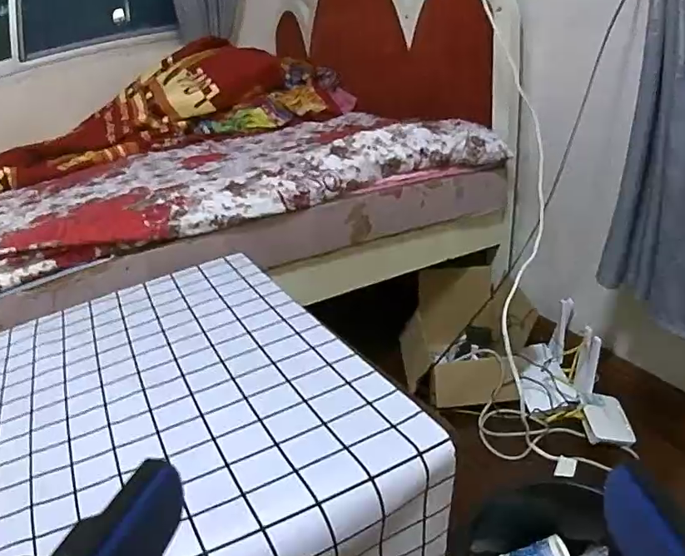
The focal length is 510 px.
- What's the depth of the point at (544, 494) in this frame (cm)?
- It's about 58.3 cm away.
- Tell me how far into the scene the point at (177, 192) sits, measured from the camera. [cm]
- It's roughly 89.5 cm from the lens.
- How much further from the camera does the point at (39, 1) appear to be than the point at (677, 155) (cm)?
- 102.2 cm.
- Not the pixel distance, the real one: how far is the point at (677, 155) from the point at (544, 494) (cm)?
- Best guess: 57.3 cm.
